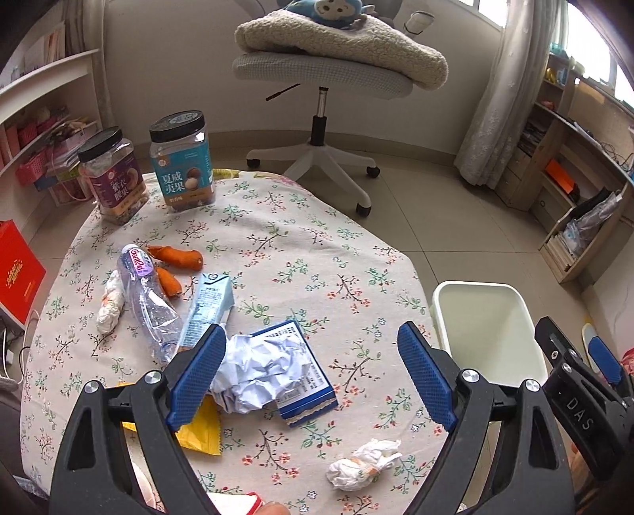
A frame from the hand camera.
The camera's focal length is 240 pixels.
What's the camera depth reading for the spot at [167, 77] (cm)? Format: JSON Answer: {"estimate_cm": 76.0}
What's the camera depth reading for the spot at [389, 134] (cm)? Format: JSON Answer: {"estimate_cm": 118.7}
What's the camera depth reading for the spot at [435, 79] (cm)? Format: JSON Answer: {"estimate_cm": 42.4}
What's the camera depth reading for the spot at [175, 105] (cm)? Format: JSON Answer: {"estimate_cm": 89.4}
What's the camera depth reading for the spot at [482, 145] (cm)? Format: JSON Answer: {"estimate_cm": 94.1}
